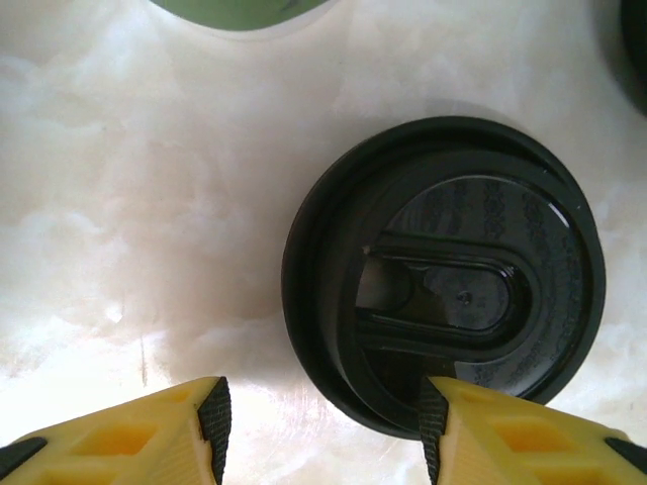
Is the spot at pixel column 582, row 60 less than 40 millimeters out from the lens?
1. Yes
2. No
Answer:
2. No
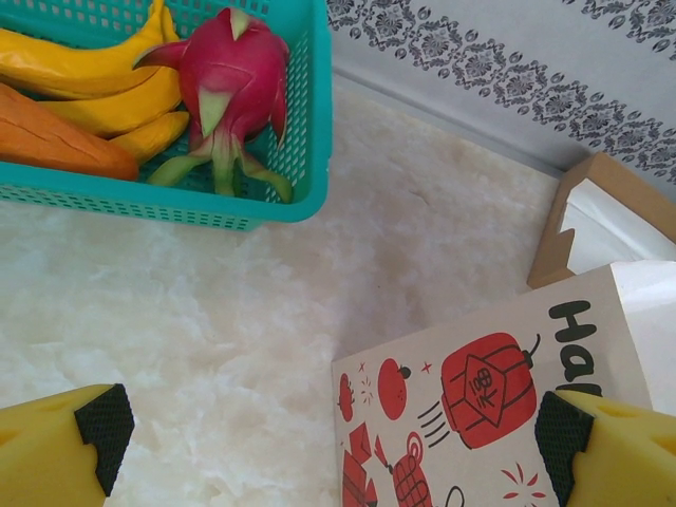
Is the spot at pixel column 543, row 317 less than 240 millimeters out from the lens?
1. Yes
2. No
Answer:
1. Yes
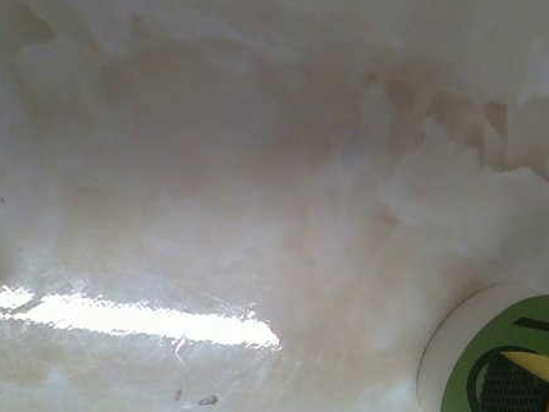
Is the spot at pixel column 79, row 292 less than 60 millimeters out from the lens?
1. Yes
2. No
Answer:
2. No
